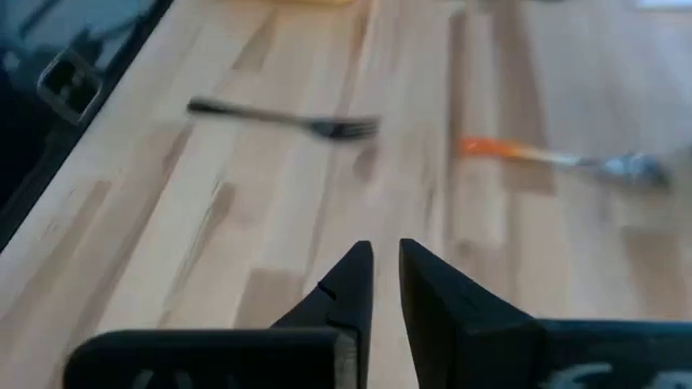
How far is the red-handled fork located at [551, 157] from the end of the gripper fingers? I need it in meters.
0.246 m.
